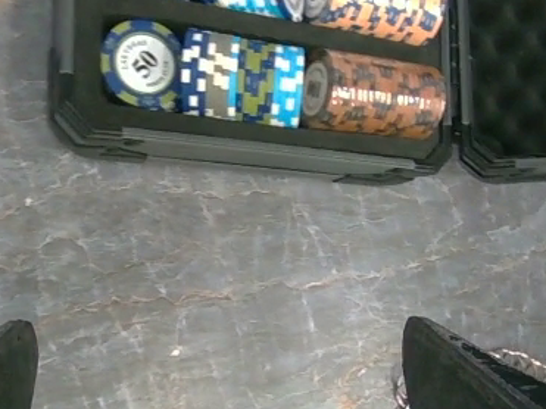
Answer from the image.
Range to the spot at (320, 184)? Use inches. It's about 14.8 inches away.
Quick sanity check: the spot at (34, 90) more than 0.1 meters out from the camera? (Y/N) Y
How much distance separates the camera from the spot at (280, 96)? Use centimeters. The spot at (280, 96) sits about 30.0 centimeters away.
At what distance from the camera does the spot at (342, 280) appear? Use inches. I'd estimate 14.7 inches.
